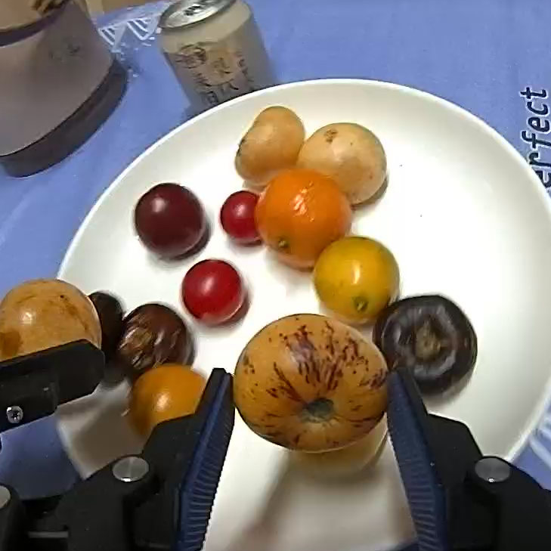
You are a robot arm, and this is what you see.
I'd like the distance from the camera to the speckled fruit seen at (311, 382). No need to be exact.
Looks like 11 centimeters.

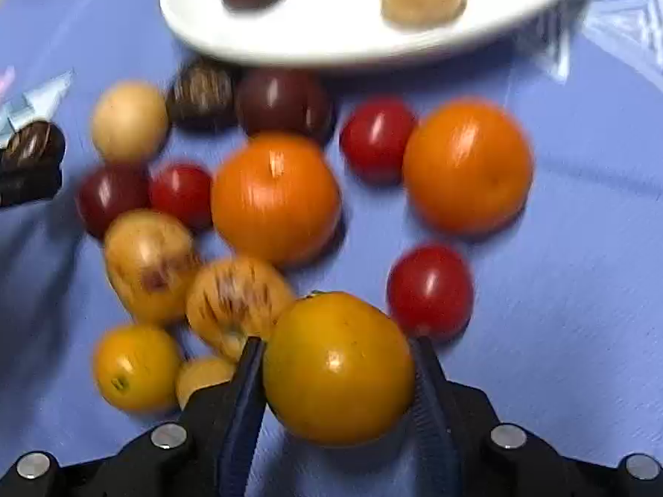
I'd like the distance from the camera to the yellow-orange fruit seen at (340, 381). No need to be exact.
Looks like 9 centimeters.

